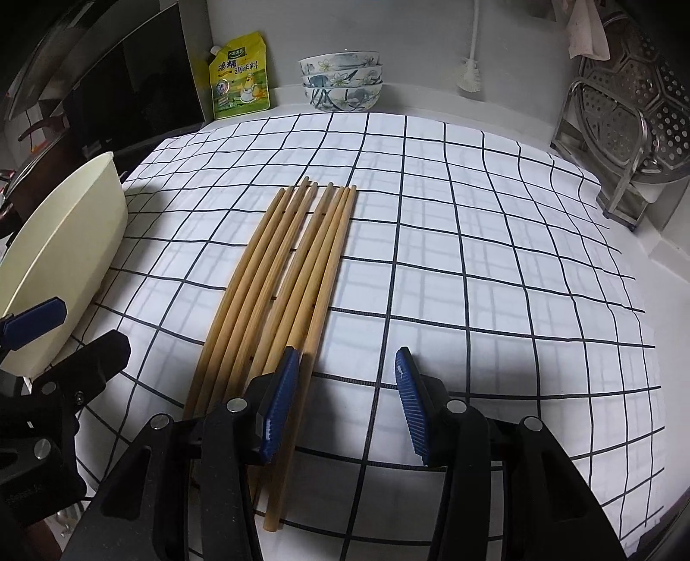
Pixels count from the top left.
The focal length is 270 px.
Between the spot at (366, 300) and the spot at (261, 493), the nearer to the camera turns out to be the spot at (261, 493).
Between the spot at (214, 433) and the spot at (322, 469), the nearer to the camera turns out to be the spot at (214, 433).
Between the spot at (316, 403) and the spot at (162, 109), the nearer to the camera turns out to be the spot at (316, 403).
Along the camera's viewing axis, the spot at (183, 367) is 0.129 m out.
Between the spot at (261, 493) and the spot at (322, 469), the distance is 0.032 m.
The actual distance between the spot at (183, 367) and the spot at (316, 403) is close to 0.081 m.
